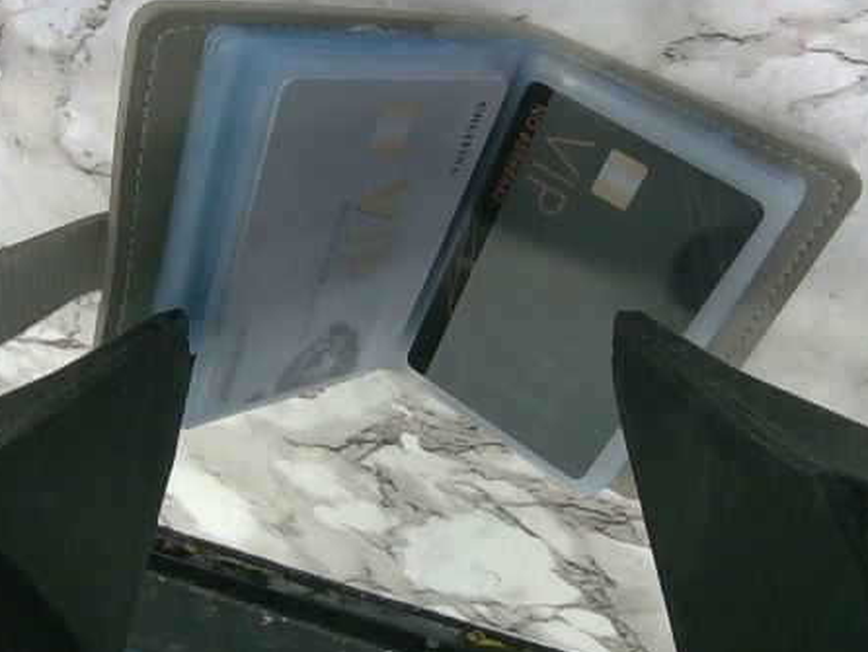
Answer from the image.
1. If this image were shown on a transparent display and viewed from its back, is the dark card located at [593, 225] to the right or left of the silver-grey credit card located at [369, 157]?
left
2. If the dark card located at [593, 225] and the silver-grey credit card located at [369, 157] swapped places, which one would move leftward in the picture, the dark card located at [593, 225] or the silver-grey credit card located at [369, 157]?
the dark card
